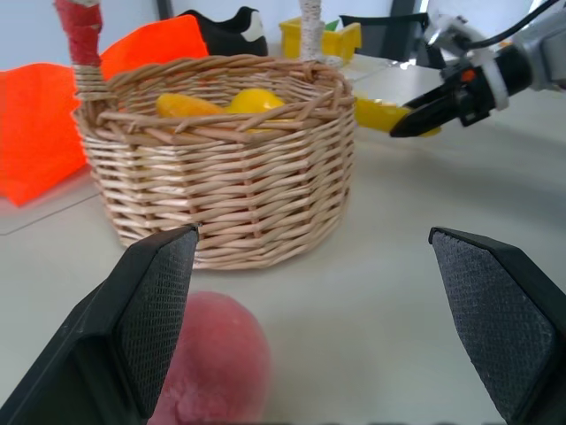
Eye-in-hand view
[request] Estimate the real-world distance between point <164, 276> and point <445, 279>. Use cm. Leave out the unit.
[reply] 7.5
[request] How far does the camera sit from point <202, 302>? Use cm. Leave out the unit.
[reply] 15.0
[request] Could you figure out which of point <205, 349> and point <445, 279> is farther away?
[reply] point <205, 349>
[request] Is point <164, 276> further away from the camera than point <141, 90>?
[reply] no
